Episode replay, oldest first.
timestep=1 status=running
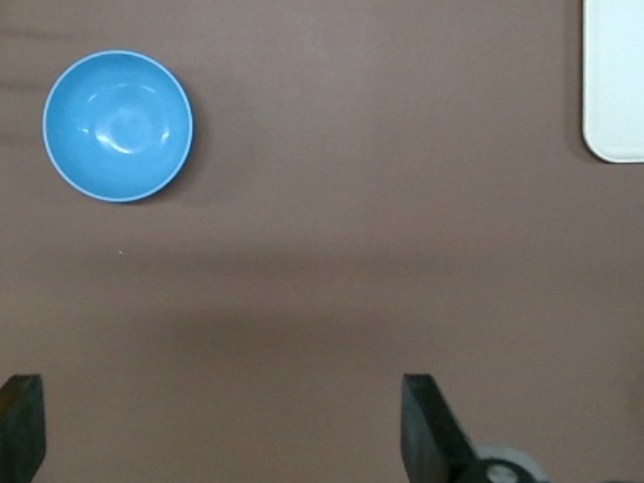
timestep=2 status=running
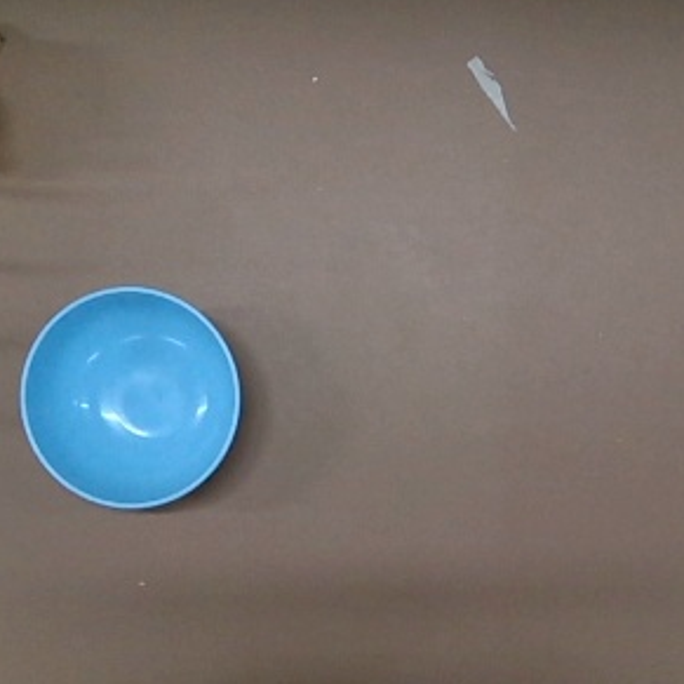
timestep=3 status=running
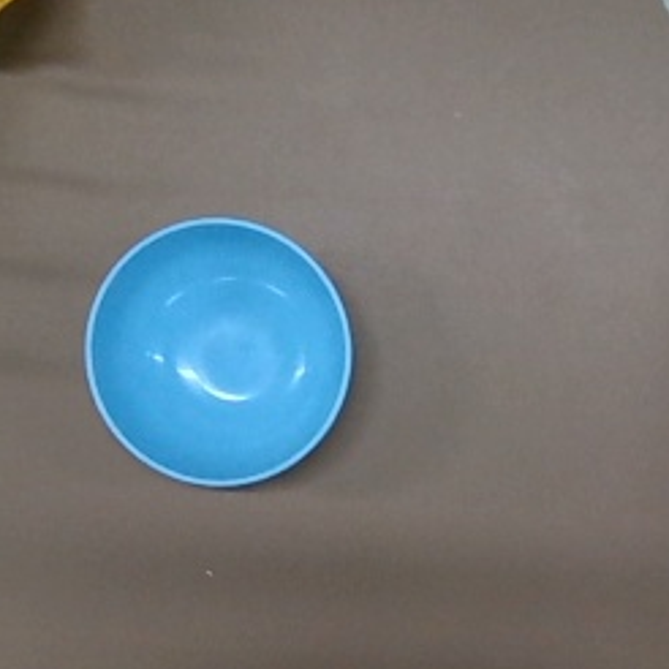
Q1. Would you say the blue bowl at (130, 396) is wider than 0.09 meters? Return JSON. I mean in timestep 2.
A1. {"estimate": true}

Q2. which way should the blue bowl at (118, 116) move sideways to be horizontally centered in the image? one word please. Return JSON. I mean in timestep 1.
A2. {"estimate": "right"}

